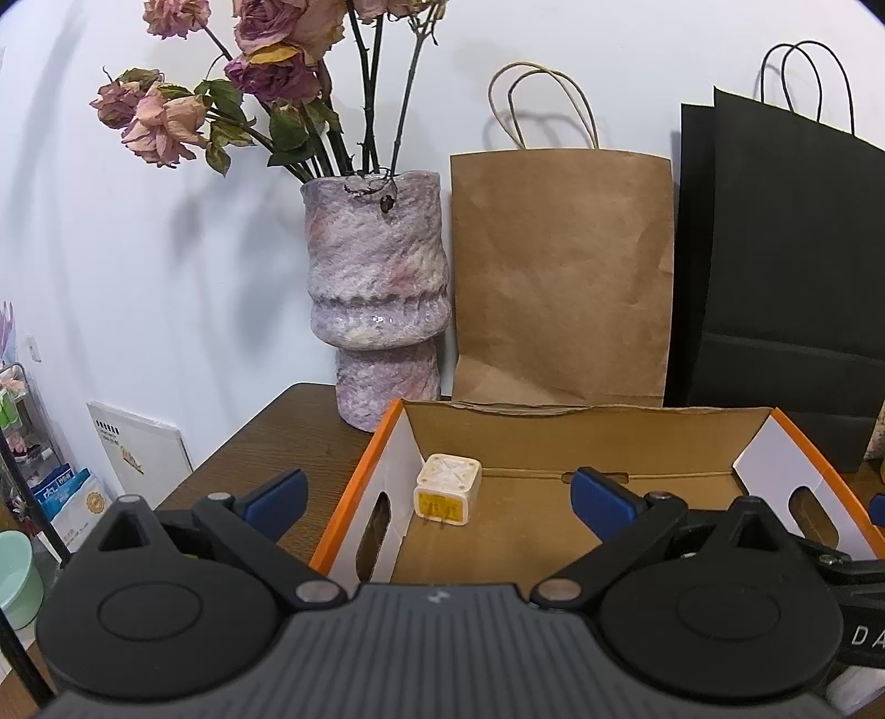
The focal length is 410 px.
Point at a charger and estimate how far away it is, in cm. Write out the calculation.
Position in the image: (447, 490)
Endpoints: (416, 482), (476, 495)
Apparent size = √((476 - 416)² + (495 - 482)²) = 61 px
True size ≈ 4.2 cm
Depth = focal length × true size / apparent size = 410 × 4.2 / 61 = 28.2 cm
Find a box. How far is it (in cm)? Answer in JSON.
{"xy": [360, 482], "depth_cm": 22.5}
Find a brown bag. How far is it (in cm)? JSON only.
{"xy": [562, 277], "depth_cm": 34.0}
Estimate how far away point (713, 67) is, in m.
0.26
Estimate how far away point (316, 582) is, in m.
0.06
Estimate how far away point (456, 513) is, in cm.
27.5
